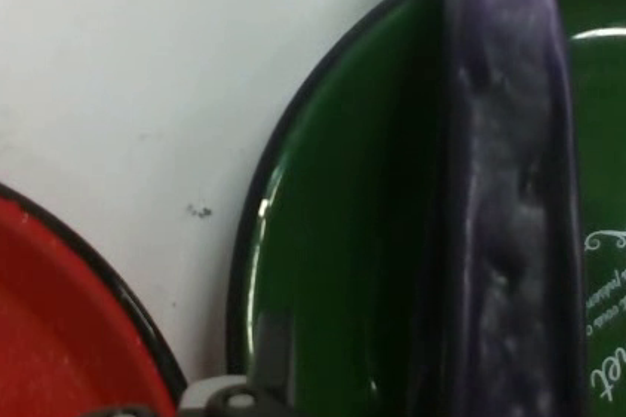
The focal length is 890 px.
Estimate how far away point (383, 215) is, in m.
0.242
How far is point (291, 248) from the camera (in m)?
0.229
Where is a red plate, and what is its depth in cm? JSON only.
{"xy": [6, 331], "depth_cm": 25.0}
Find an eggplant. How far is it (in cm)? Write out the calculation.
Location: (514, 393)
Edges: (444, 150), (573, 145)
Size in the image = sqrt((573 - 444)^2 + (150 - 145)^2) = 129 px
Real size ≈ 2.7 cm
Distance from the camera = focal length * real size / size in the image = 890 * 2.7 / 129 = 18.6 cm
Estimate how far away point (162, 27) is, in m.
0.280
